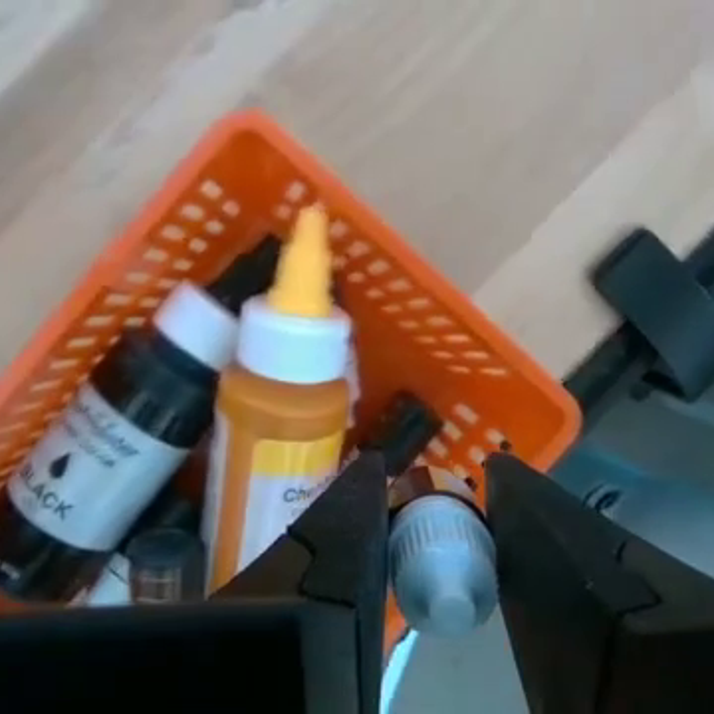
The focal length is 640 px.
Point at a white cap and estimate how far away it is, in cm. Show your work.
Location: (195, 320)
Opposite edges: (167, 300), (232, 352)
Span in the image = √((232 - 167)² + (352 - 300)²) = 83 px
True span ≈ 2.1 cm
Distance from the camera = focal length × true span / span in the image = 640 × 2.1 / 83 = 16.2 cm
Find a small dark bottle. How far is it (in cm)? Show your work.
Location: (92, 475)
Opposite edges: (6, 589), (273, 237)
Span in the image = √((273 - 6)² + (589 - 237)²) = 442 px
True span ≈ 11.6 cm
Distance from the camera = focal length × true span / span in the image = 640 × 11.6 / 442 = 16.8 cm
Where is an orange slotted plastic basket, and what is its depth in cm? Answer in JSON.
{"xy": [437, 354], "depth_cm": 18.5}
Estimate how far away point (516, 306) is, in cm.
21.4
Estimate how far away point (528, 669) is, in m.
0.08
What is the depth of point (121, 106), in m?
0.19
